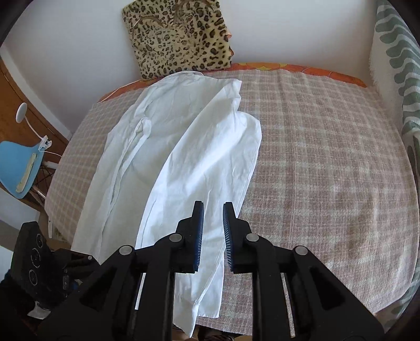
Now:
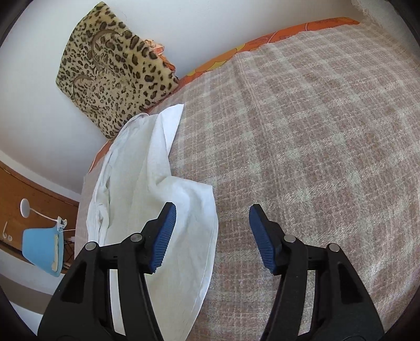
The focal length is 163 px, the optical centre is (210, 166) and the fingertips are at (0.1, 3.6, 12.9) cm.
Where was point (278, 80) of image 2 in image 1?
[302, 96]
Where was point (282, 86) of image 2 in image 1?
[303, 100]
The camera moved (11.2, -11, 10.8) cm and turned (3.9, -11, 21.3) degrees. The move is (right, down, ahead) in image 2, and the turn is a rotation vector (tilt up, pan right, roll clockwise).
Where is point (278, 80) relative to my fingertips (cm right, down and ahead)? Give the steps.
In image 1: (302, 96)
Lens distortion: too large to triangulate
Depth by eye: about 17.2 cm
Right of the camera: about 8.6 cm
Down from the camera: about -10.7 cm
From the fingertips = (right, down, depth) - fingertips = (8.6, -10.7, 17.2) - (0.1, 3.6, 12.9) = (8.5, -14.3, 4.3) cm
Between the fingers? no
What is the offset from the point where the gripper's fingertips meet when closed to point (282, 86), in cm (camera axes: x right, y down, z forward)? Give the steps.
In image 1: (303, 100)
Lens distortion: too large to triangulate
Depth by eye: about 16.8 cm
Right of the camera: about 8.7 cm
Down from the camera: about -9.7 cm
From the fingertips = (right, down, depth) - fingertips = (8.7, -9.7, 16.8) - (0.1, 3.6, 12.9) = (8.6, -13.3, 3.9) cm
Between the fingers? no
